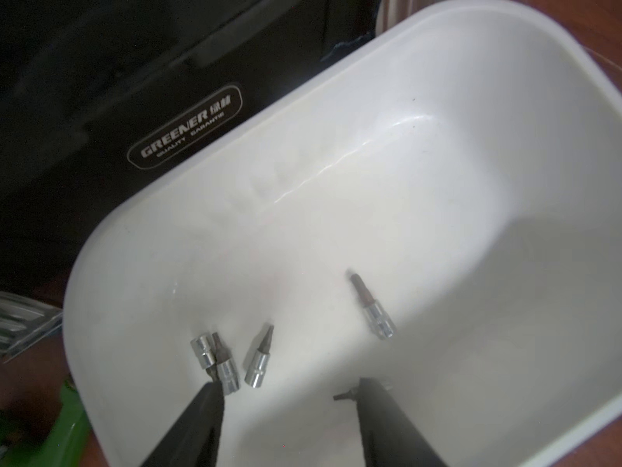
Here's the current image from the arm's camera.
- closest between the box at column 449, row 161 and pixel column 244, row 39: pixel column 244, row 39
- pixel column 50, row 403 camera distance: 6.1 inches
- pixel column 13, row 423 observed depth: 5.8 inches
- pixel column 558, row 151 range from camera: 5.6 inches
- line length pixel column 50, row 403 to the box at column 449, row 161: 11.7 inches
